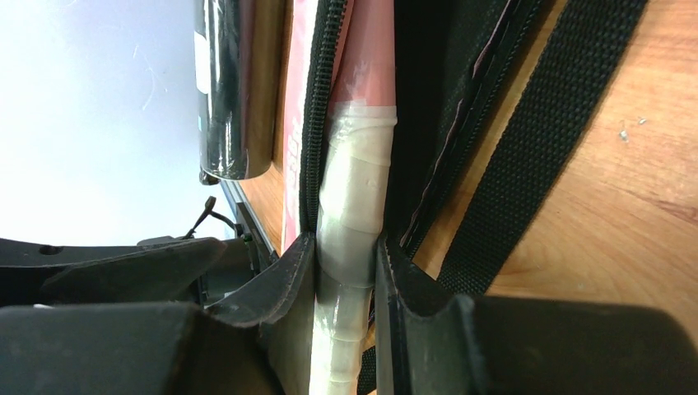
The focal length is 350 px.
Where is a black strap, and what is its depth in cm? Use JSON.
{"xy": [589, 37], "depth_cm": 8.8}
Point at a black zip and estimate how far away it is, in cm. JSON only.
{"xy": [323, 25], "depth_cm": 10.1}
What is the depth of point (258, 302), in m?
0.075
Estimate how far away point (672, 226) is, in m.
0.078
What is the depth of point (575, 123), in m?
0.094
